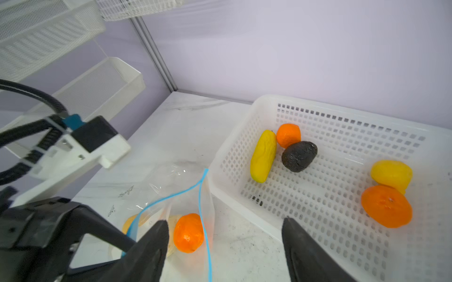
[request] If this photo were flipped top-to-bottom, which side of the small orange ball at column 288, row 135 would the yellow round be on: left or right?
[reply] Right.
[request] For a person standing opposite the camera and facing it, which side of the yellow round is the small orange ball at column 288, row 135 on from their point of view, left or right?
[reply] Right.
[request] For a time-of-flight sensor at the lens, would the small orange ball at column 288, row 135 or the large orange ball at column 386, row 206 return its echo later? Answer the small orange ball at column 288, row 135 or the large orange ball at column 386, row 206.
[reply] The small orange ball.
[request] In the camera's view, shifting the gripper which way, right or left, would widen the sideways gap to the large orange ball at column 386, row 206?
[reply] Left.
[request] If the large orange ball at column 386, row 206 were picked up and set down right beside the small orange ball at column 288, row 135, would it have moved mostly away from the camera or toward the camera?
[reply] Away from the camera.
